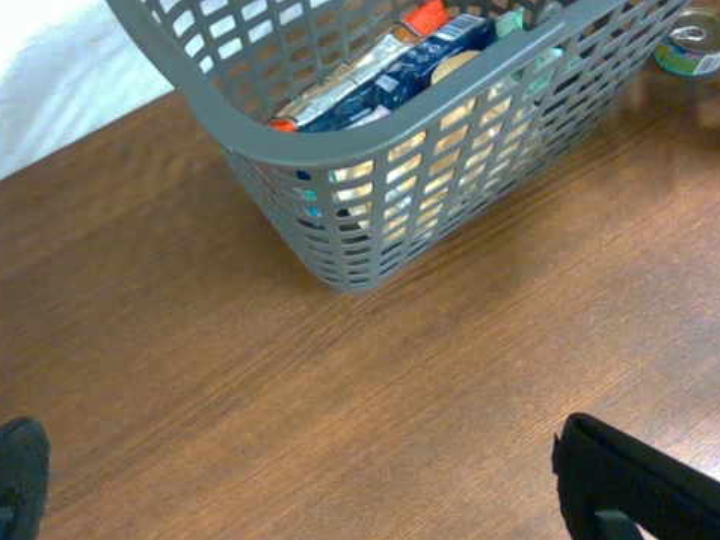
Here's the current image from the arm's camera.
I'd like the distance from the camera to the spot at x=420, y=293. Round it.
Estimated at 0.49 meters.
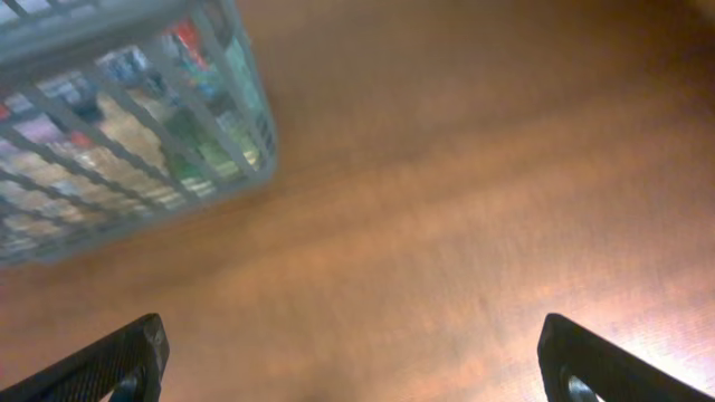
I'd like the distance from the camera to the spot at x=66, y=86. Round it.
Estimated at 0.21 meters.
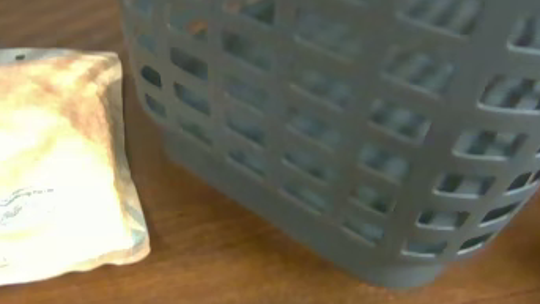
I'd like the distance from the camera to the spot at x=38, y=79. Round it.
Estimated at 0.35 meters.
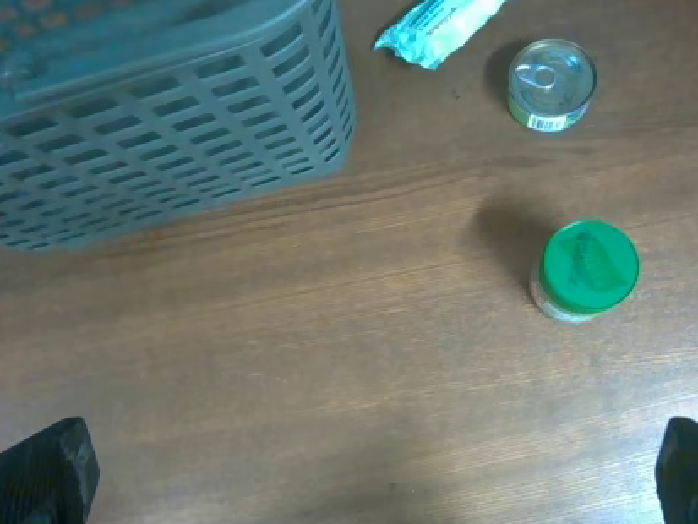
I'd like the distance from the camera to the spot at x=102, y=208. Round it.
Estimated at 0.45 meters.
